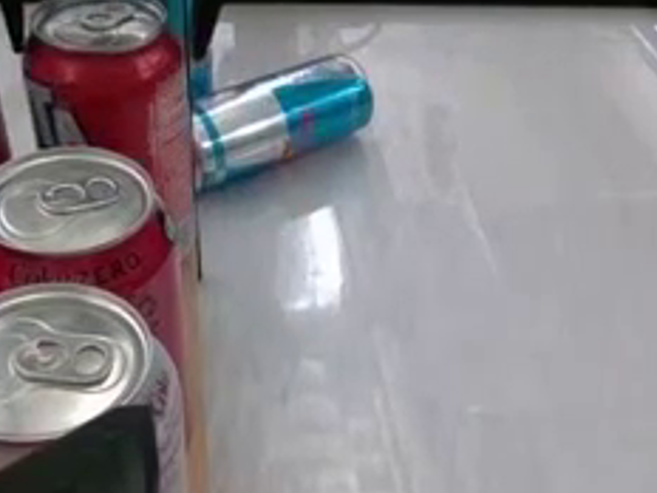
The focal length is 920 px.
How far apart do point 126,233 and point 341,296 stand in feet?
0.798

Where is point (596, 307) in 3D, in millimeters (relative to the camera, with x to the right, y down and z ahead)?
(150, 34, 511)

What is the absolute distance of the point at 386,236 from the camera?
0.547m

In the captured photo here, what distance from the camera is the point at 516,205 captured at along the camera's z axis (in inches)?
22.85

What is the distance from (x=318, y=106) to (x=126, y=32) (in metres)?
0.218

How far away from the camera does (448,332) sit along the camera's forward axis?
48.7 centimetres

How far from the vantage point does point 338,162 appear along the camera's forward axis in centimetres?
60.5

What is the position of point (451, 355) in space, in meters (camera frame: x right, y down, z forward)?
(0.064, 0.057, 0.474)

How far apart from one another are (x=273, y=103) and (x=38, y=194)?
28.9 centimetres

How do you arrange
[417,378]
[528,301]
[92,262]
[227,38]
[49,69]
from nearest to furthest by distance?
[92,262]
[49,69]
[417,378]
[528,301]
[227,38]

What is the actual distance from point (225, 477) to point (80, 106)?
0.557ft

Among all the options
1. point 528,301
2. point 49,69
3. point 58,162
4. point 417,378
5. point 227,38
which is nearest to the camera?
point 58,162

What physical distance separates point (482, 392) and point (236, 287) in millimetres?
145

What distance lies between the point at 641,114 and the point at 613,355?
0.853 ft

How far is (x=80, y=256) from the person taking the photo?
26.7 cm

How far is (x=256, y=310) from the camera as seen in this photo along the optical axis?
0.492 meters

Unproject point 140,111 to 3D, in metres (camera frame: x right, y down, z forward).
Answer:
(-0.074, -0.052, 0.371)

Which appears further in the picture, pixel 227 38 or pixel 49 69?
pixel 227 38

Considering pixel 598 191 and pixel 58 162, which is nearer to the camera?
pixel 58 162

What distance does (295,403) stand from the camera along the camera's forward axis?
442 millimetres

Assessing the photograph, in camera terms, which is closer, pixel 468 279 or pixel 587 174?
pixel 468 279

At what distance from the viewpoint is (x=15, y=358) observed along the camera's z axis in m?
0.228

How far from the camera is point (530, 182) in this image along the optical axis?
60.1cm
